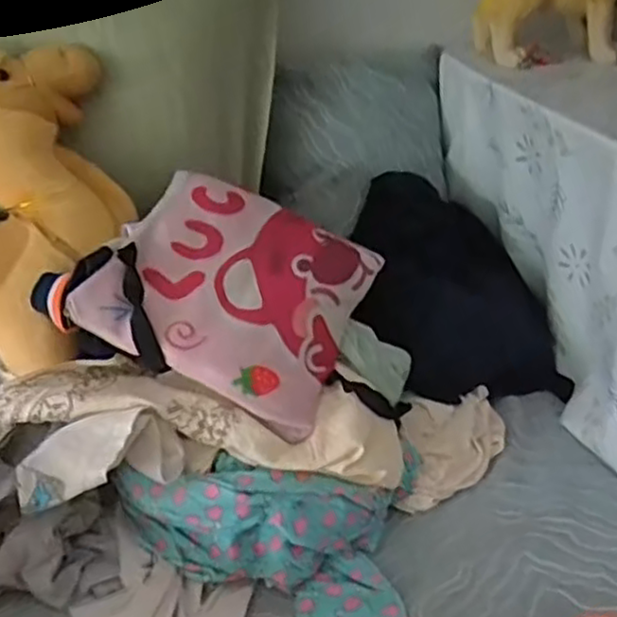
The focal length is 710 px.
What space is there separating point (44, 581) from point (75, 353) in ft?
0.673

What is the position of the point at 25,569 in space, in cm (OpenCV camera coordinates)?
(-24.2, 22.5, 62.3)

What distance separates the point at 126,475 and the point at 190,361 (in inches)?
4.72

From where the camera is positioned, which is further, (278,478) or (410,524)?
(410,524)

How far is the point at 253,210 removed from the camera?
0.771 m

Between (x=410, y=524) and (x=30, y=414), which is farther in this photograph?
(x=410, y=524)

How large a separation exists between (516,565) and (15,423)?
469 mm

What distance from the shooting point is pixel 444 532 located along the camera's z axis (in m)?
0.696

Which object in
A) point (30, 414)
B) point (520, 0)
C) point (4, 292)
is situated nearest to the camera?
point (30, 414)

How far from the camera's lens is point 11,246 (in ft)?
2.298

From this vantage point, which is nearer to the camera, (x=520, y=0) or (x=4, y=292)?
(x=4, y=292)

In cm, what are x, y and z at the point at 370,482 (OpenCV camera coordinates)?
(5.9, 16.4, 65.5)

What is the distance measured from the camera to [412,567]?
2.155ft

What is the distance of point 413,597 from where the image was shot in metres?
0.628

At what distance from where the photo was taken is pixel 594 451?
770 mm

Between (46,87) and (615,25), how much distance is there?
0.728m

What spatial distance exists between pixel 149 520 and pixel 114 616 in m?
0.086

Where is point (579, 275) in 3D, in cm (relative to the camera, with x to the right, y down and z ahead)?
(32.0, -3.8, 81.2)

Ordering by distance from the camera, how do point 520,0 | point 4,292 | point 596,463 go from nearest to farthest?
point 4,292, point 596,463, point 520,0

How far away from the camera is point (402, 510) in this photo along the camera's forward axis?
2.361 feet

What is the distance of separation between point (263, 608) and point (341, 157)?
23.19 inches

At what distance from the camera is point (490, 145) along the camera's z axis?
3.004ft

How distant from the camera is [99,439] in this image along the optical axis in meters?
0.598
